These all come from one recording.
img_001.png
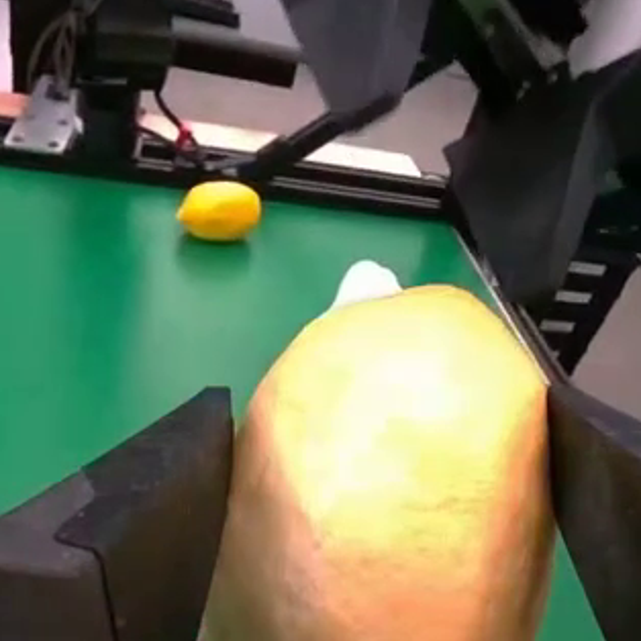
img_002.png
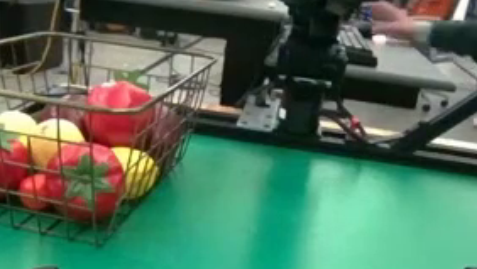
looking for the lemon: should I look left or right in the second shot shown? left
